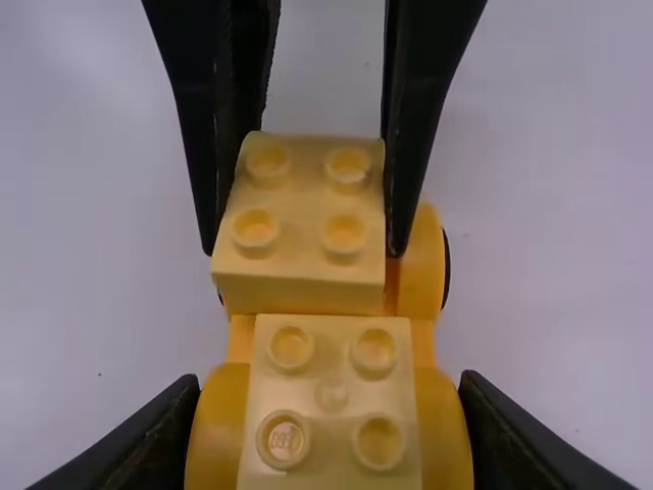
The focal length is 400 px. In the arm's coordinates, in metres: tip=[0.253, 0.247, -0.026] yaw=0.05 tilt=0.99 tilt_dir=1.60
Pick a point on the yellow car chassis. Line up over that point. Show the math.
Yellow car chassis: pixel (420, 271)
Where the gripper would land: (330, 396)
Gap right in the image ≈ 0.021 m
Gap up in the image ≈ 0.027 m
Image right, in the arm's axes = (cos(yaw), sin(yaw)) = (cos(0.05), sin(0.05)) = (0.999, 0.050)
Image up, in the arm's axes = (-sin(yaw), cos(yaw)) = (-0.050, 0.999)
Move = gap right · image right + gap up · image up = 0.021 · (0.999, 0.050) + 0.027 · (-0.050, 0.999) = (0.020, 0.028) m
New position = tip + move = (0.253, 0.247) + (0.020, 0.028) = (0.273, 0.275) m
Distance to move = √(0.020² + 0.028²) = 0.034 m
Lined up to begin with (within 0.02 m)? 0.034 ≥ 0.02, so no
